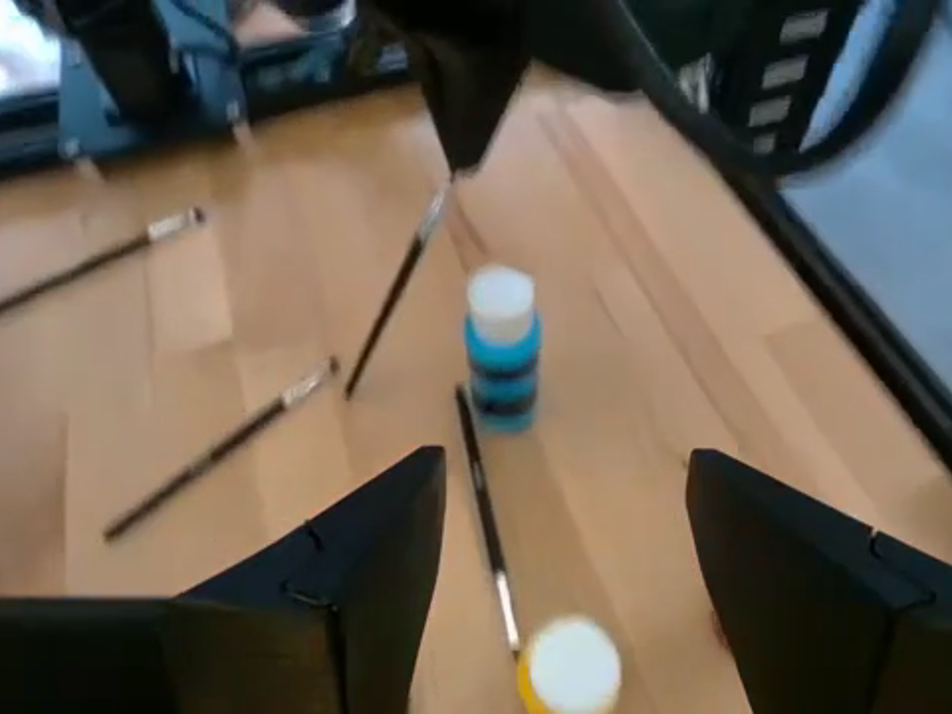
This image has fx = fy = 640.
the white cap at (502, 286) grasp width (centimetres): 2.5
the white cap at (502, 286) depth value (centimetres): 26.2
